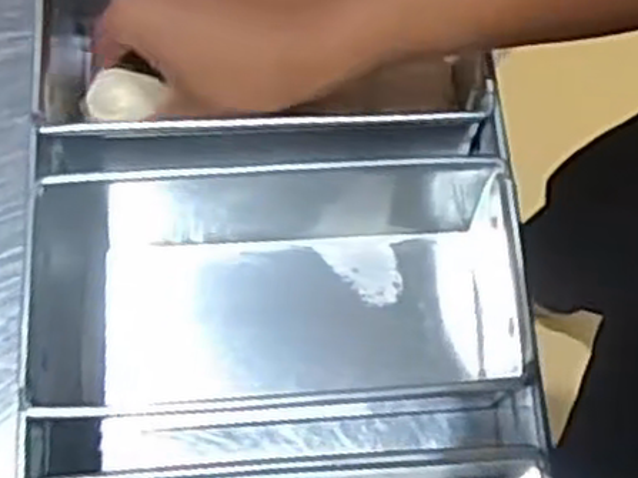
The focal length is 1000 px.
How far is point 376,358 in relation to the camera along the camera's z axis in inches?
19.87

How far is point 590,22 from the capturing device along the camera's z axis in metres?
0.398

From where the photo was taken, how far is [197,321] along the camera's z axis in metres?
0.506

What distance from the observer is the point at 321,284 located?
1.687 feet

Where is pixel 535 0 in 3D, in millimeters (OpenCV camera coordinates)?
(86, -95, 393)

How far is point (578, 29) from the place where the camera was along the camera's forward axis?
0.405 metres

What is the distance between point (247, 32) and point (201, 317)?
151 millimetres

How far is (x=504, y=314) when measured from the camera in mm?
507

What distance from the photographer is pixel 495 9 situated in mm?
398

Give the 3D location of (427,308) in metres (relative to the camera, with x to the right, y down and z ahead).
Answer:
(0.055, 0.035, 0.511)

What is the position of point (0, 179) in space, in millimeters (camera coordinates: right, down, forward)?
(-170, -32, 535)

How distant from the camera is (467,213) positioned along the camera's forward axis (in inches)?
20.48

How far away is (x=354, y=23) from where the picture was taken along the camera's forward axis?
1.369 ft
